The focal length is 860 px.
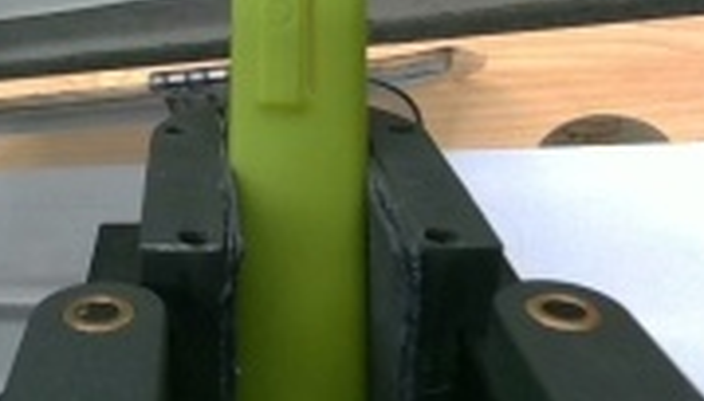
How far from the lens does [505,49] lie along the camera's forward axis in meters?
0.403

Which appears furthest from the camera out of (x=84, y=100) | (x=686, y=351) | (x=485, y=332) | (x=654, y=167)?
(x=654, y=167)

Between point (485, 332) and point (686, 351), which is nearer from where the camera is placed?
point (485, 332)

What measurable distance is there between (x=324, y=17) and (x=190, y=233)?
0.029 meters

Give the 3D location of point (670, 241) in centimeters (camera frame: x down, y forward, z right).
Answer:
(1.2, 29.0, 9.8)

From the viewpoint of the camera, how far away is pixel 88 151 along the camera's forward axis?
0.847 feet

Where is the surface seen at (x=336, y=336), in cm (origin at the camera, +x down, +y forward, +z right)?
(1.4, 9.2, -0.2)

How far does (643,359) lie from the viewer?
0.232 ft

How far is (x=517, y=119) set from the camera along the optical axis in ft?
1.214

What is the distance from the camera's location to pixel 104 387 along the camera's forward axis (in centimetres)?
6.1

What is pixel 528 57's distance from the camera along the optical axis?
1.298 feet

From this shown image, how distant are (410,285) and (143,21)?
1579mm

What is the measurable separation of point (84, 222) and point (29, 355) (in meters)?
0.237

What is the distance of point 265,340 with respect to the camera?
0.302ft

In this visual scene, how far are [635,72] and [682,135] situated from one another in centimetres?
4.1

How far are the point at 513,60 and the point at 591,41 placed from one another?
34 millimetres

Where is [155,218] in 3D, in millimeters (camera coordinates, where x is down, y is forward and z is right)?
(2, 80, -19)

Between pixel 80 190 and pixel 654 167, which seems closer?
pixel 80 190

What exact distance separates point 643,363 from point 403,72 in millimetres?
173

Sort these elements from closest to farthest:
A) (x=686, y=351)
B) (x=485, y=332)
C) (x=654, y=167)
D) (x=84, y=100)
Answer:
1. (x=485, y=332)
2. (x=84, y=100)
3. (x=686, y=351)
4. (x=654, y=167)

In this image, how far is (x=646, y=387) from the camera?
0.067m

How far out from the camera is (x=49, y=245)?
30.6 cm
